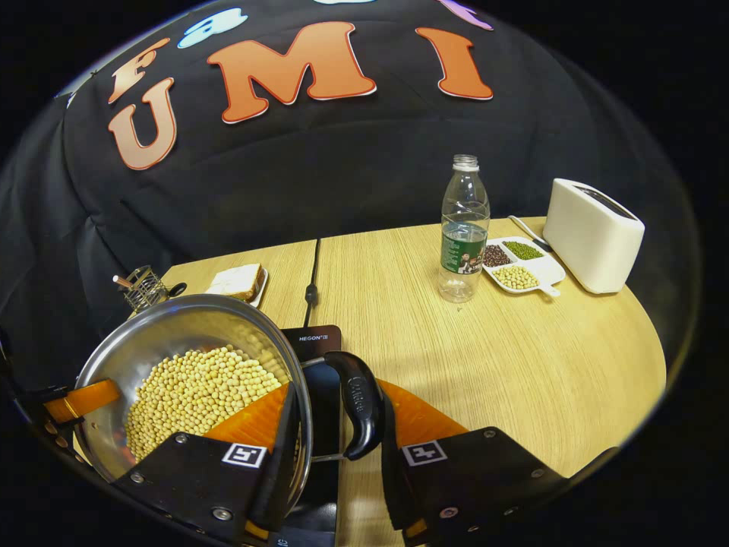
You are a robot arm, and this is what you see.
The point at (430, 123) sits 44.5cm from the camera.
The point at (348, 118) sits 42.5cm from the camera.
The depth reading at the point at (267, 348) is 16.3cm.
